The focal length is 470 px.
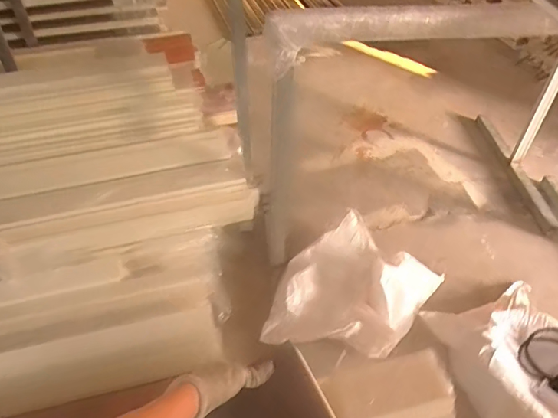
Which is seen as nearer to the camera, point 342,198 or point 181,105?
point 181,105

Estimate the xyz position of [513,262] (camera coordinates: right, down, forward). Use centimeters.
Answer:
(83.7, 19.2, 165.8)

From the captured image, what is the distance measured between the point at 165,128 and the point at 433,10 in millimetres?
896

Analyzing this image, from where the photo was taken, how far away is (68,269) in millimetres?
1351

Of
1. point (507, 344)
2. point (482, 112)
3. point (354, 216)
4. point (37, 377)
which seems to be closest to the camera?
point (37, 377)

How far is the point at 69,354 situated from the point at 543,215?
170.1 centimetres

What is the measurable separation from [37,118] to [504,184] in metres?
1.804

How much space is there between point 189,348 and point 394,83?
1797 mm

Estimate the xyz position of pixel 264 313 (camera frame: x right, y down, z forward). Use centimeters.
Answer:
(-4.3, 32.0, 142.6)

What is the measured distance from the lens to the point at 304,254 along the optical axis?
159.4 cm

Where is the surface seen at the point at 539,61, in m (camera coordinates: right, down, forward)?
(1.380, -0.780, 2.460)

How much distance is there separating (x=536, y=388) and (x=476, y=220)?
705 mm

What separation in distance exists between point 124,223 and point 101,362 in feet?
1.304

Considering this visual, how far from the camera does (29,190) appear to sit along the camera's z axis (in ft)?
5.152

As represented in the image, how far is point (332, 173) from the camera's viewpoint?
2004 millimetres

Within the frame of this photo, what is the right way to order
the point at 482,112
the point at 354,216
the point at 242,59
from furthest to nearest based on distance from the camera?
1. the point at 482,112
2. the point at 354,216
3. the point at 242,59

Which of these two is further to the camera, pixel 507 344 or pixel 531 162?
pixel 531 162

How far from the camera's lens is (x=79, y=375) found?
1.223m

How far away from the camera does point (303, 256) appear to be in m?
1.583

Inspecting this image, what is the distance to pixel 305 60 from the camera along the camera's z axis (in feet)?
8.091

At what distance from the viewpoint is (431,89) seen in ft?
7.939

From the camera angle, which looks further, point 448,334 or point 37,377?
point 448,334

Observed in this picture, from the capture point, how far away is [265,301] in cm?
145.1
